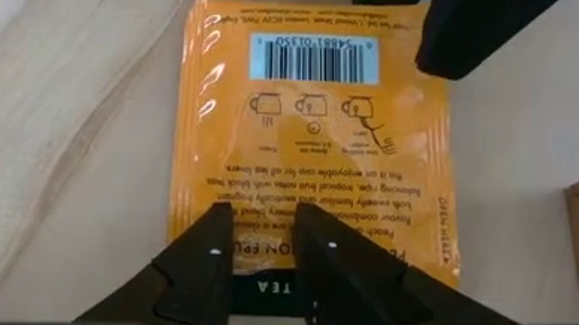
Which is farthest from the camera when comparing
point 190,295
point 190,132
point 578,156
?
point 578,156

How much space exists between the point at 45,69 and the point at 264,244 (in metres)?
0.057

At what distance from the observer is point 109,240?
0.091 metres

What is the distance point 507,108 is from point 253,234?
0.066m

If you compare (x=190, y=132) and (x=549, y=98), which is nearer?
(x=190, y=132)

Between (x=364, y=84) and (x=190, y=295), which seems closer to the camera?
(x=190, y=295)

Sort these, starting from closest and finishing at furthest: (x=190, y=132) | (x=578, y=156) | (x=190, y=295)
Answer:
(x=190, y=295) < (x=190, y=132) < (x=578, y=156)

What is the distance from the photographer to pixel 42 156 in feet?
0.296

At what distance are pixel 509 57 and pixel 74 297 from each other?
10.9cm

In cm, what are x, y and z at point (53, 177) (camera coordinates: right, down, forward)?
(-4.6, 0.3, 9.0)

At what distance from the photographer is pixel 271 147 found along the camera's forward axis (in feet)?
0.327

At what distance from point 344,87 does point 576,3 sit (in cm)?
6.5

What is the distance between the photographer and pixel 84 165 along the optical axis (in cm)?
9.3

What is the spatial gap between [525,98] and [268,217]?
67 millimetres

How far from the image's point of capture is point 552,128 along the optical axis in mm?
118

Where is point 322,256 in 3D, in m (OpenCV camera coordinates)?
(0.005, 0.016, 0.084)

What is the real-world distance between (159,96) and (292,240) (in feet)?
0.132

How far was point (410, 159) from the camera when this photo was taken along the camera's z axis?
0.343 feet

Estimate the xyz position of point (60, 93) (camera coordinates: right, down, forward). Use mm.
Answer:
(-47, -14, 94)

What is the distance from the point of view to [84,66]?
0.096 meters

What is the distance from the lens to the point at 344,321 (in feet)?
0.246

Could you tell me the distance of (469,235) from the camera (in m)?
0.106

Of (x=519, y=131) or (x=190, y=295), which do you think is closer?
(x=190, y=295)
